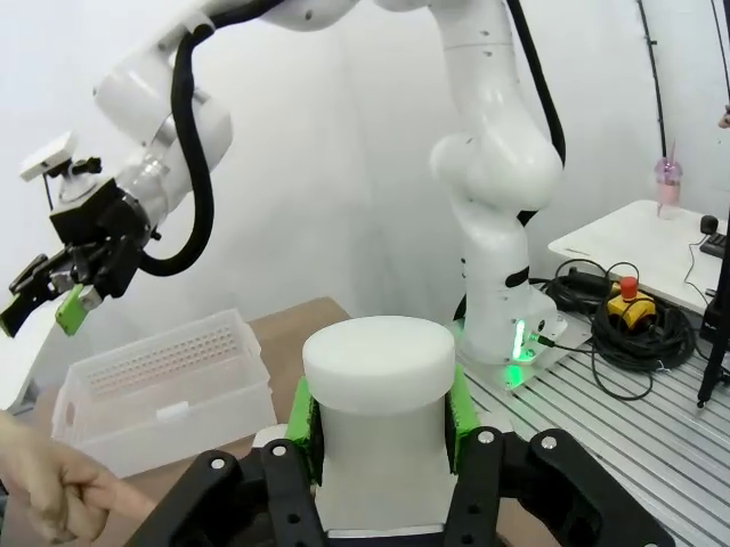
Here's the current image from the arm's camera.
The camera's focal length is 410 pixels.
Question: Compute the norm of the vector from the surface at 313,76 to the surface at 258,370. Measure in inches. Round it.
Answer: roughly 46 in

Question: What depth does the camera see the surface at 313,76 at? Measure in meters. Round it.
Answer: Close to 1.31 m.

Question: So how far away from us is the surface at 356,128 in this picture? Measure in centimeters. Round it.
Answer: Close to 145 cm.

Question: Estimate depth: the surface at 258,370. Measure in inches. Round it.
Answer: 18 in, roughly.

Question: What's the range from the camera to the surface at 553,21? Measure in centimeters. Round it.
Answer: I'd estimate 149 cm.

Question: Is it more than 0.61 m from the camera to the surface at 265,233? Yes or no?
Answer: Yes.

